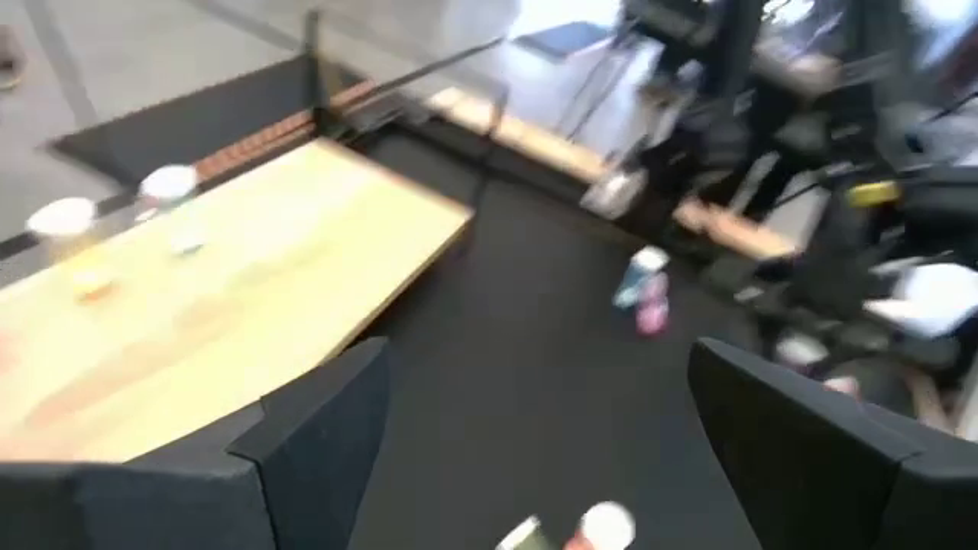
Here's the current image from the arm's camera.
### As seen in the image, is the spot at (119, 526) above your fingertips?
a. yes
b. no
b

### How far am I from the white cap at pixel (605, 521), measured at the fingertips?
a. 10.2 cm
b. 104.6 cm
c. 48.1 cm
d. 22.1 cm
d

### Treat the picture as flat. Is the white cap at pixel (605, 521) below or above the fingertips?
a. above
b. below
b

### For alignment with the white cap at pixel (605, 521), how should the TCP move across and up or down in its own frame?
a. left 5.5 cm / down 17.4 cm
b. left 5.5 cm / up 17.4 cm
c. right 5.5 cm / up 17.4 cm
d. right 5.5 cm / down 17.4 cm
d

